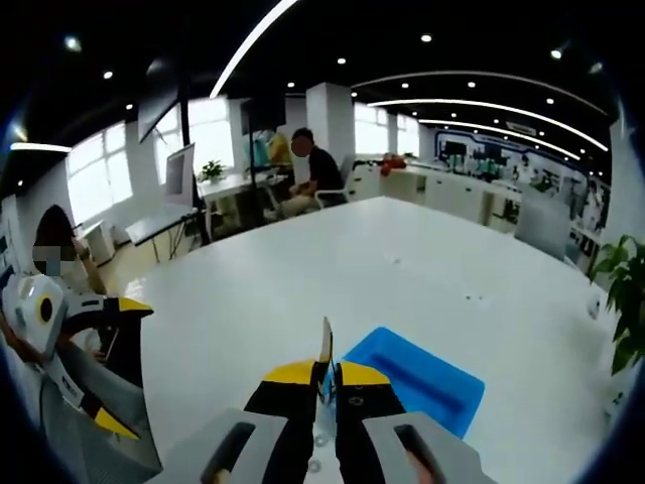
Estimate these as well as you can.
**Quick one: the surface at (x=471, y=207) nearer the lens than the surface at (x=232, y=376)?
[1] No
[2] Yes**
[1]

**How far is the surface at (x=471, y=207) to the surface at (x=232, y=376)?
[1] 165 cm
[2] 266 cm
[3] 103 cm**
[2]

**Of the two, the surface at (x=396, y=252) and the surface at (x=250, y=123), which one is farther back?
[1] the surface at (x=396, y=252)
[2] the surface at (x=250, y=123)**
[2]

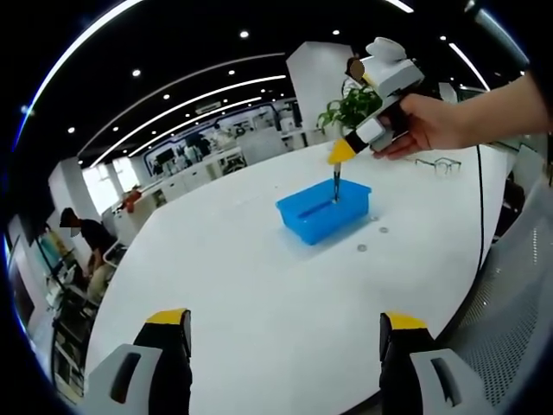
**Quick one: the surface at (x=224, y=251) nearer the lens than the surface at (x=308, y=243)?
[1] No
[2] Yes**
[1]

**How far is the surface at (x=277, y=305) to the surface at (x=308, y=243)?
[1] 13 cm
[2] 22 cm
[3] 37 cm
[4] 62 cm**
[1]

**Of the two, the surface at (x=277, y=305) and the surface at (x=218, y=136), which one is farther back?
[1] the surface at (x=277, y=305)
[2] the surface at (x=218, y=136)**
[2]

